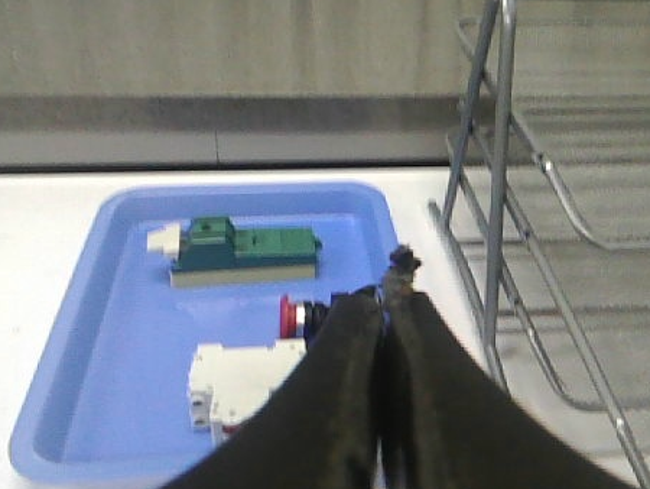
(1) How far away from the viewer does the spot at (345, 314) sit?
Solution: 11.5 centimeters
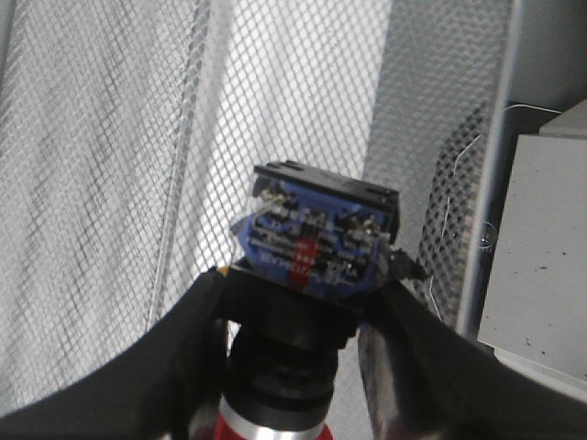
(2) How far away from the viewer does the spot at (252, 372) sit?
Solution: 10.7 centimeters
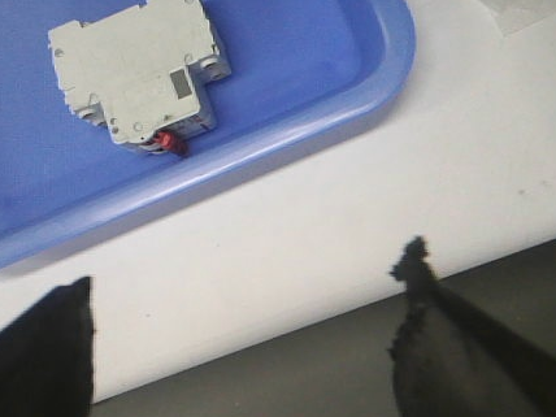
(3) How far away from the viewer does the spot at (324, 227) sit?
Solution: 30.9 centimeters
